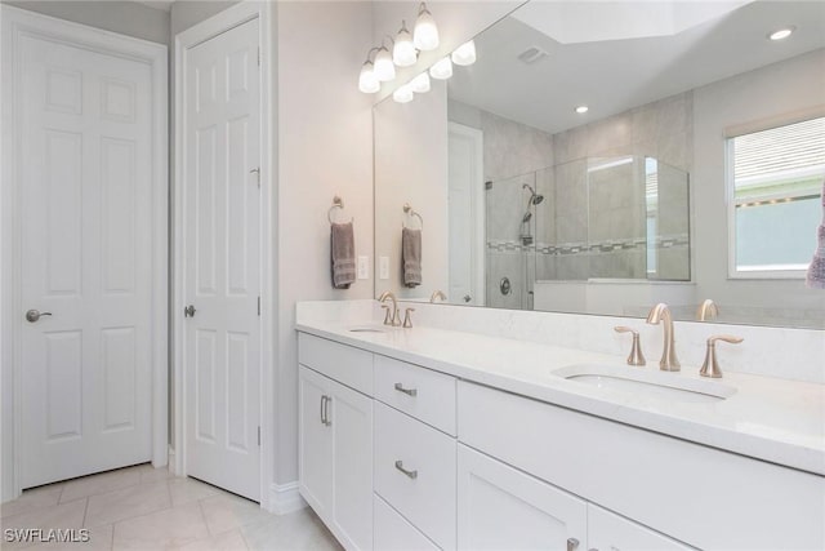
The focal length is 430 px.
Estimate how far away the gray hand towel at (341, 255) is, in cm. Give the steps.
Edge pixels: (341, 223), (344, 289)
Actual size ≈ 32.8 cm
Size in pixels = √((344 − 341)² + (289 − 223)²) = 66 px
Depth = focal length × actual size / size in pixels = 430 × 32.8 / 66 = 213.7 cm
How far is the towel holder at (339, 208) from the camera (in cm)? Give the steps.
Edge pixels: (339, 195), (339, 223)
Actual size ≈ 14.0 cm
Size in pixels = 223 − 195 = 28 px
Depth = focal length × actual size / size in pixels = 430 × 14.0 / 28 = 215.0 cm
